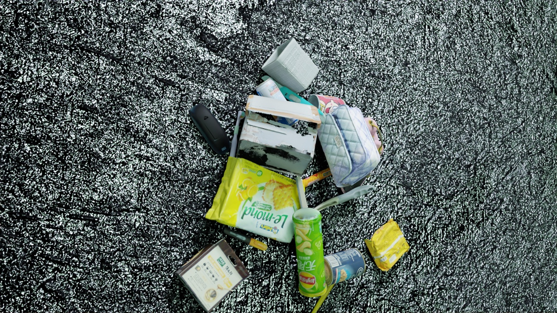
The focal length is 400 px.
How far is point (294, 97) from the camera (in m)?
1.048
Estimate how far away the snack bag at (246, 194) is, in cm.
97.4
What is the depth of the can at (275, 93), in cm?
104.2
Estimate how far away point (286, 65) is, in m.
1.013
